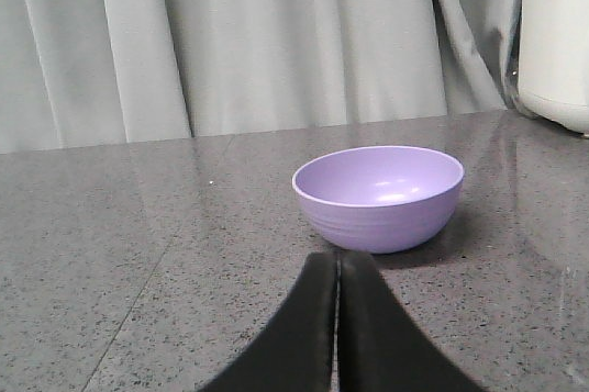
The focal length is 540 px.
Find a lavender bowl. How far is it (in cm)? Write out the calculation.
Location: (392, 211)
Edges: (299, 199), (457, 199)
Size in the image = 457 - 299 = 158 px
Actual size ~ 11.4 cm
Depth = focal length * actual size / size in the image = 540 * 11.4 / 158 = 39.0 cm
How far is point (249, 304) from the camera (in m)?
0.36
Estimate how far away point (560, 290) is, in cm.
34.9
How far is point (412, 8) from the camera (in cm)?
75.6
